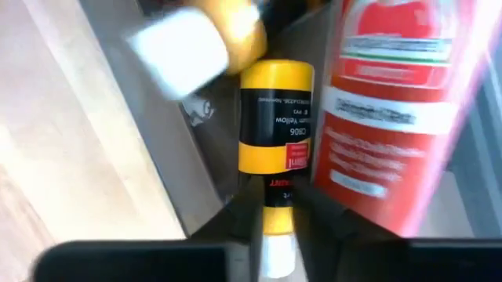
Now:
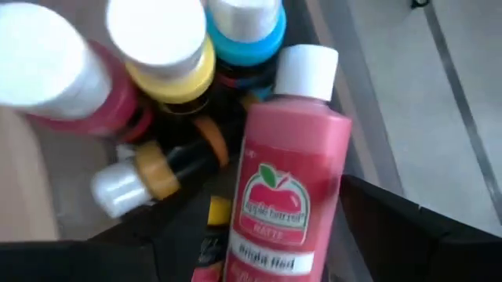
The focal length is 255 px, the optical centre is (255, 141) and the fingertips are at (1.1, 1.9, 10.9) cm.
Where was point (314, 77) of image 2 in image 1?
out of view
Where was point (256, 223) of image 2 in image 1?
[366, 64]
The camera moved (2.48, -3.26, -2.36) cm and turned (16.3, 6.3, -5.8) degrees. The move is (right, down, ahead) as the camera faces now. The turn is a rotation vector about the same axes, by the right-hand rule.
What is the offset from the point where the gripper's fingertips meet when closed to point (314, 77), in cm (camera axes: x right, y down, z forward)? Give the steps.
Same point in image 1: out of view, so can't triangulate
Depth by eye ~ 10.5 cm
Right of the camera = (x - centre x) * depth / focal length = (314 - 255) * 10.5 / 255 = 2.4 cm
Down from the camera = (y - centre y) * depth / focal length = (77 - 141) * 10.5 / 255 = -2.6 cm
Offset = (right, down, depth) - fingertips = (2.4, -2.6, 10.5) - (1.1, 1.9, 10.9) = (1.3, -4.5, -0.4) cm
Between the fingers? no
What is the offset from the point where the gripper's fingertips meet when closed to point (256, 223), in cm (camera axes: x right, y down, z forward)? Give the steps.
Same point in image 1: (366, 64)
Lens distortion: small
Corrected for the turn = (366, 64) rotated by (-16.3, -6.3, 5.8) degrees = (334, 149)
Parallax in x = 334 - 256 = 78 px
Pixels from centre = 334 - 255 = 79 px
Depth = (focal length * move right - pixels from centre * move ahead) / parallax = (255 * 2.48 - 79 * (-2.36)) / 78 = (632.4 - (-186.44)) / 78 = 818.84 / 78 = 10.5 cm
Right of the camera = (x - centre x) * depth / focal length = (256 - 255) * 10.5 / 255 = 0.0 cm
Down from the camera = (y - centre y) * depth / focal length = (223 - 141) * 10.5 / 255 = 3.4 cm
Offset = (right, down, depth) - fingertips = (0.0, 3.4, 10.5) - (1.1, 1.9, 10.9) = (-1.1, 1.5, -0.4) cm
Between the fingers? maybe
